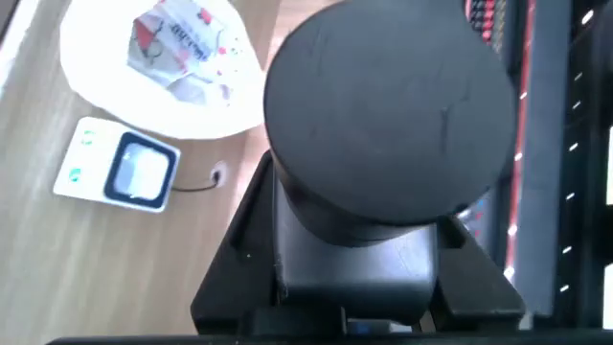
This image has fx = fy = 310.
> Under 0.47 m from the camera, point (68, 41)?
Yes.
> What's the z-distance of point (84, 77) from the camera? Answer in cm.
About 34.1 cm.
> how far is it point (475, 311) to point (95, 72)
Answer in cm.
About 40.6 cm.
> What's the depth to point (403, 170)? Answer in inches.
About 1.8 in.
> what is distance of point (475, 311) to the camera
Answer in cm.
About 7.1 cm.
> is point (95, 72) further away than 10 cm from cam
Yes.
